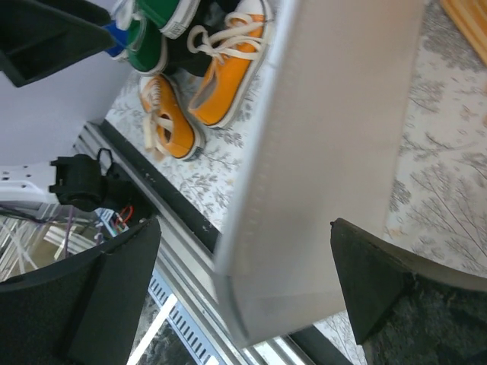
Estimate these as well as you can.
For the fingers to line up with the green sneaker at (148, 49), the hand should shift 0.164 m left.
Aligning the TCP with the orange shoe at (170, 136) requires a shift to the left.
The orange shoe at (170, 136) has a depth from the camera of 0.536 m.
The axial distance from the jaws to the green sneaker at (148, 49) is 0.406 m.
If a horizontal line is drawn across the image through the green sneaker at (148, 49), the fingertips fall below it.
